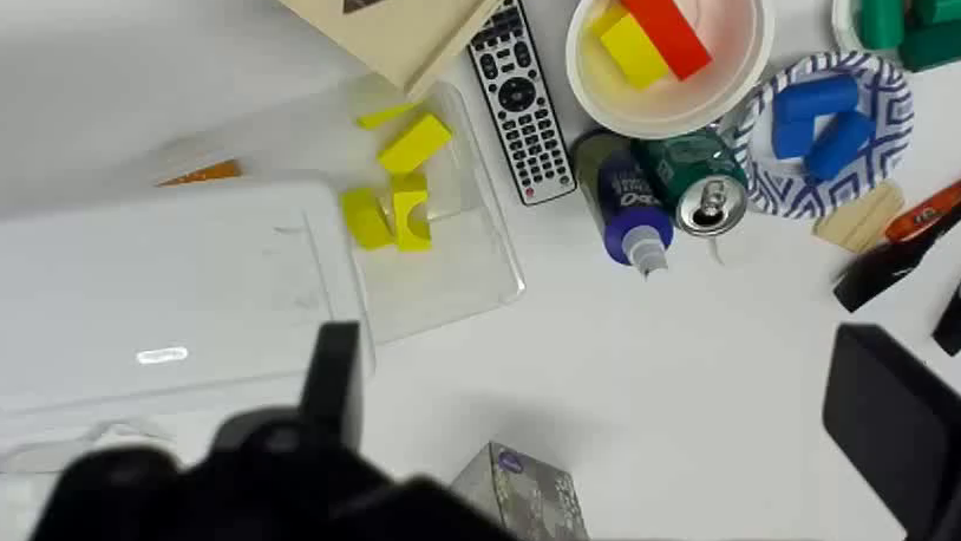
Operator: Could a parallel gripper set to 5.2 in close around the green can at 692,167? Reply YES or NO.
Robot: YES
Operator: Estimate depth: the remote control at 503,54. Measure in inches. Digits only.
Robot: 26.5
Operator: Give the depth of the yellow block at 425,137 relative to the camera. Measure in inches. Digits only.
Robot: 27.8
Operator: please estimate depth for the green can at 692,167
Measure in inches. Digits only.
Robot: 25.6
